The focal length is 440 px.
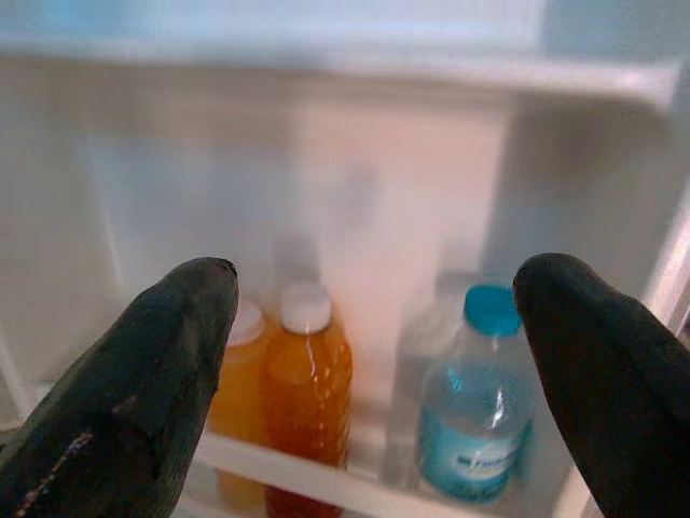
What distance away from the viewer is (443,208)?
23.5 centimetres

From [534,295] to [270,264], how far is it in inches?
8.14

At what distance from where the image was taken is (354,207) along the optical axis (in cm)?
24.9

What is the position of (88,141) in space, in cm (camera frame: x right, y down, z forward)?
(-16.2, -7.2, 27.7)

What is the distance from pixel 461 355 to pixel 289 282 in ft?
0.379

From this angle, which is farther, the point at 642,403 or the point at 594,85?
the point at 594,85

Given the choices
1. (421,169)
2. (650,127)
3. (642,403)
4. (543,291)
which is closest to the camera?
(642,403)

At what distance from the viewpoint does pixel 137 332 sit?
65 millimetres

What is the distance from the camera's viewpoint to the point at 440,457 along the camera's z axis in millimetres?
234

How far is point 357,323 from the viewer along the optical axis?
0.912 feet

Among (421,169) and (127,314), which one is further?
(421,169)

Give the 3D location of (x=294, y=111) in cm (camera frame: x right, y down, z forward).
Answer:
(-2.5, -7.6, 23.1)

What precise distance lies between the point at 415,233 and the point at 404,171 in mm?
37

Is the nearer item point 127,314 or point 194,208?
point 127,314

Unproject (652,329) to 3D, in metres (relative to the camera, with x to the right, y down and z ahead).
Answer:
(0.049, 0.012, 0.068)

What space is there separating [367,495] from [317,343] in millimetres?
85

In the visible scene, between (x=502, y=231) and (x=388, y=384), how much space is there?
13.0 cm

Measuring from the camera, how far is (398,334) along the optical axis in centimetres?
27.3

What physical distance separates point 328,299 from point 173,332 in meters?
0.193

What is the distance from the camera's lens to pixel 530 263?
0.315ft

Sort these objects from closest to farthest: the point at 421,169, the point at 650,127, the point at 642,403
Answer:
the point at 642,403, the point at 650,127, the point at 421,169

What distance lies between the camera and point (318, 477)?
237mm

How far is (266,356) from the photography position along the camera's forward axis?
10.19 inches
